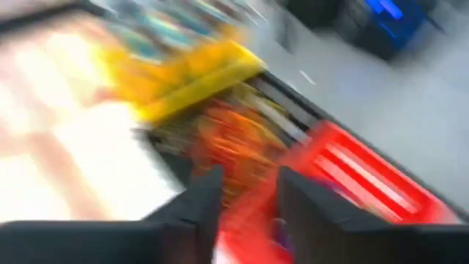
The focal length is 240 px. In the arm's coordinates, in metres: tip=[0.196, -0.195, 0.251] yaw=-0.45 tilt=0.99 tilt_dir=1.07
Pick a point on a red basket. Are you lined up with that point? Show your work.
Red basket: at (334, 160)
Where the gripper would land if lowered straight down: (225, 260)
Offset right in the picture ≈ 0.100 m
Offset up in the picture ≈ 0.071 m
Picture right, in the arm's axes = (cos(yaw), sin(yaw)) = (cos(-0.45), sin(-0.45)) = (0.900, -0.435)
Picture up, in the arm's axes = (-sin(yaw), cos(yaw)) = (0.435, 0.900)
Move = offset right × picture right + offset up × picture up = 0.100 × (0.900, -0.435) + 0.071 × (0.435, 0.900) = (0.121, 0.020) m
Target = tip + move = (0.196, -0.195) + (0.121, 0.020) = (0.317, -0.175) m
Distance to move = √(0.121² + 0.020²) = 0.123 m
Lined up (within 0.02 m)? 0.123 ≥ 0.02, so no
